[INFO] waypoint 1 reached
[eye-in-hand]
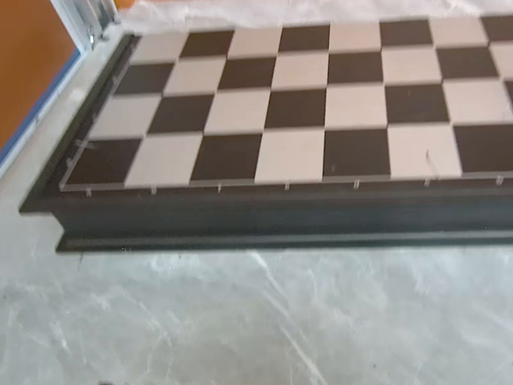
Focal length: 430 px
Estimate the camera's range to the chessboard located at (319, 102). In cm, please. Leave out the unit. 25.6
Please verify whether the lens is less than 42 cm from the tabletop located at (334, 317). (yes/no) Yes
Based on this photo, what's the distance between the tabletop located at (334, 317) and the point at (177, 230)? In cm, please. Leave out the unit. 9.5
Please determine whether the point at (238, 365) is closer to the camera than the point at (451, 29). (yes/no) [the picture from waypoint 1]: Yes
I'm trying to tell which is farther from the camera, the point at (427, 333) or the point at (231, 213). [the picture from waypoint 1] point at (231, 213)
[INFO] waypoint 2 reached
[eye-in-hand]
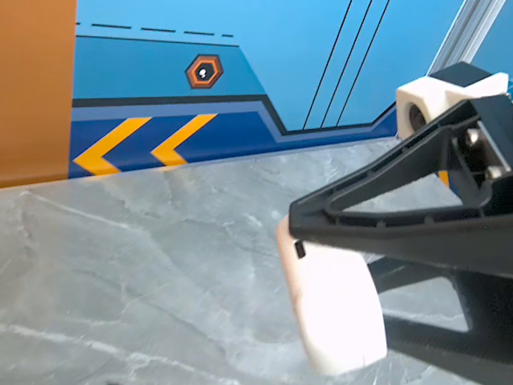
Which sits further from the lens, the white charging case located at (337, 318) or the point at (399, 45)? point at (399, 45)
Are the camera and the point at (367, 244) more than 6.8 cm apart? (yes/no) Yes
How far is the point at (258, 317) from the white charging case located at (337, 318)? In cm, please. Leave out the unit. 29.8
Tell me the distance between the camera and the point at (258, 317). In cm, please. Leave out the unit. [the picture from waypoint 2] 43.4
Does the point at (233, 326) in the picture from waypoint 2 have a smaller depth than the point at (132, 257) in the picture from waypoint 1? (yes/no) No
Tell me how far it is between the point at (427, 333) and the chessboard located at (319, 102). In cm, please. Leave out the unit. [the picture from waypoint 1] 13.4
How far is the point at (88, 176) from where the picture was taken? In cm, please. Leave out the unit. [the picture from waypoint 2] 53.8
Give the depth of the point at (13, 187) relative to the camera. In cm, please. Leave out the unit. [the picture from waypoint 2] 47.4
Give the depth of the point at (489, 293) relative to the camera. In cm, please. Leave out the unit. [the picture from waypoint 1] 20.3
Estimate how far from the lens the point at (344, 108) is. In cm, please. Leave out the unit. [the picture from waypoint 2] 69.0
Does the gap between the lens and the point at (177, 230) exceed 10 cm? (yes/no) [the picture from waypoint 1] Yes
